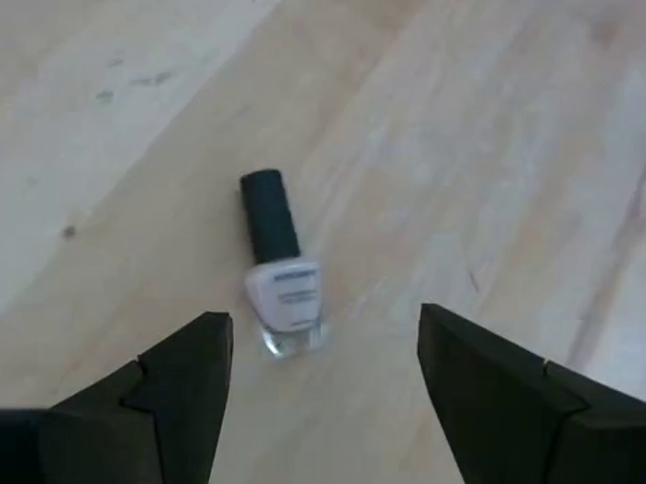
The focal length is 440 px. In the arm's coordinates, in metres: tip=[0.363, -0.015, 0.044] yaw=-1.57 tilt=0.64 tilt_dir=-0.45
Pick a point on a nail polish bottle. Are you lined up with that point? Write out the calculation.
Nail polish bottle: pixel (279, 270)
Going straight down, the gripper lands at: (273, 325)
Offset right in the picture ~ 0.000 m
Offset up in the picture ~ 0.018 m
Picture right, in the arm's axes = (cos(yaw), sin(yaw)) = (cos(-1.57), sin(-1.57)) = (0.001, -1.000)
Picture up, in the arm's axes = (-sin(yaw), cos(yaw)) = (1.000, 0.001)
Move = offset right * picture right + offset up * picture up = 0.000 * (0.001, -1.000) + 0.018 * (1.000, 0.001) = (0.018, 0.000) m
Goal = tip + move = (0.363, -0.015) + (0.018, 0.000) = (0.381, -0.015) m
Distance to move = sqrt(0.018**2 + 0.000**2) = 0.018 m
Lined up (within 0.02 m)? 0.018 < 0.02, so yes
